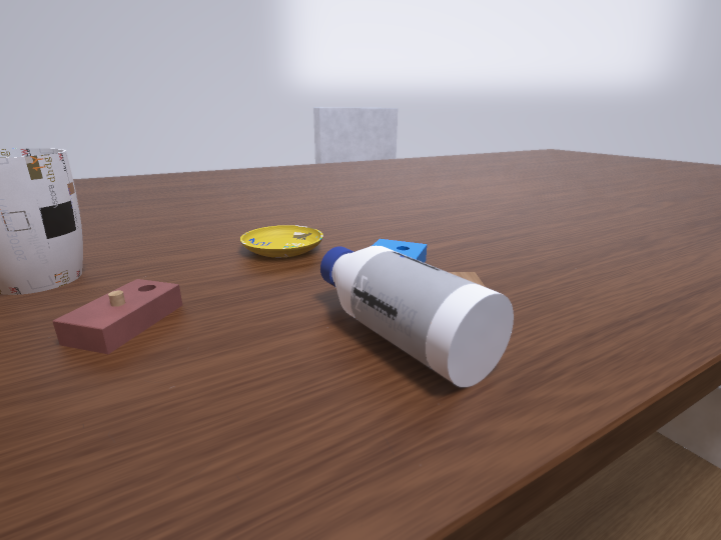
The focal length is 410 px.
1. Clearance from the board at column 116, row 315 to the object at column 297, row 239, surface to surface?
about 10.0 centimetres
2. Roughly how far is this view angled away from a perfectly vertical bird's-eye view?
about 68 deg
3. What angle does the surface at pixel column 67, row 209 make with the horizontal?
about 87 deg
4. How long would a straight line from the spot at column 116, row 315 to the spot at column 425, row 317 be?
about 19.1 centimetres
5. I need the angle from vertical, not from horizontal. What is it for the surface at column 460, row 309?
about 54 deg
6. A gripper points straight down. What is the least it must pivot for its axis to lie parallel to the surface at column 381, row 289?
about 33 deg
